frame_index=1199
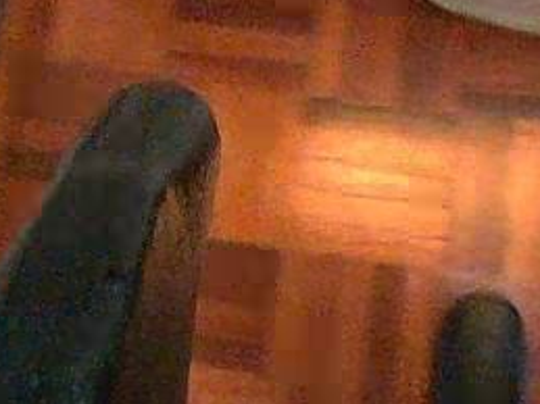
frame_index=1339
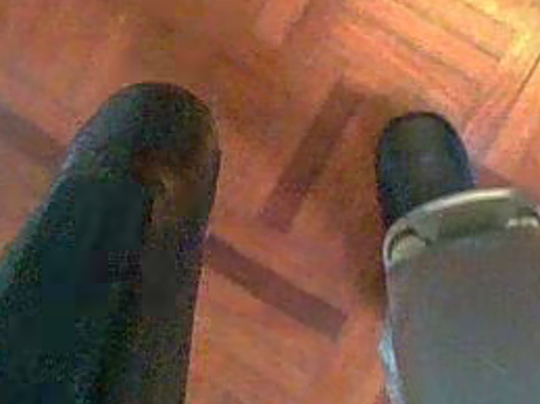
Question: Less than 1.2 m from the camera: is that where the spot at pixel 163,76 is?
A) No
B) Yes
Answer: B

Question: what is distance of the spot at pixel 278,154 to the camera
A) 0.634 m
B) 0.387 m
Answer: A

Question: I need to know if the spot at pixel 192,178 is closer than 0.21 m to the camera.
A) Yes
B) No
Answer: A

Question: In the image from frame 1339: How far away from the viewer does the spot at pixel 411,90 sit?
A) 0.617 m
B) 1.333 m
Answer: A

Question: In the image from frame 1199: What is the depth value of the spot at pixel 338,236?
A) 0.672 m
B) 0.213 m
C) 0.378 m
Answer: A

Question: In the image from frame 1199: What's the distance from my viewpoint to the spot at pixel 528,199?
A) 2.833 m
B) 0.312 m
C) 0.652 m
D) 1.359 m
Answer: C

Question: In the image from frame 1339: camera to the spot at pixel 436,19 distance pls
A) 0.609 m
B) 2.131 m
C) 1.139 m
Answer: A

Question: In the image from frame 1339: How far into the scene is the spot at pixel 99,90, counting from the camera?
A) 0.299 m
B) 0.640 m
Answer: B

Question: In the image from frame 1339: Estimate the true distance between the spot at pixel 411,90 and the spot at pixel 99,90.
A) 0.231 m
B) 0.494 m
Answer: A

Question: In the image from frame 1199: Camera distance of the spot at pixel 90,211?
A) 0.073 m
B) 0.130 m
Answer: A

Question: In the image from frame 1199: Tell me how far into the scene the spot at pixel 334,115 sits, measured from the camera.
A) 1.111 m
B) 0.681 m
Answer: B

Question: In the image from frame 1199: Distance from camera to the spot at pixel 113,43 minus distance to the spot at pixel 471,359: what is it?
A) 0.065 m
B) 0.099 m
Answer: B

